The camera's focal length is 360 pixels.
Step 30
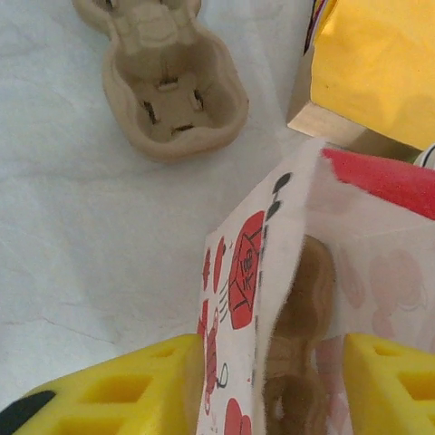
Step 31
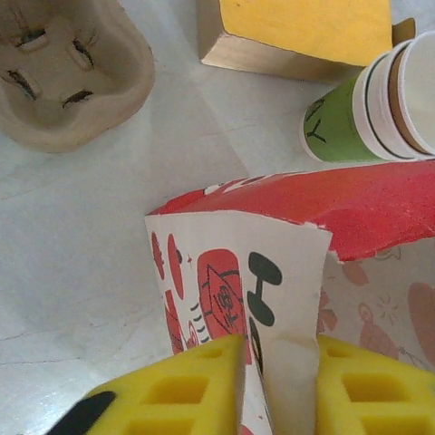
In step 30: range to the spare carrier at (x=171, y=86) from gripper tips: 29 cm
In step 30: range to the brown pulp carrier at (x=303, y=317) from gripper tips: 23 cm
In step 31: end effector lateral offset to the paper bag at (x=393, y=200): right 3 cm
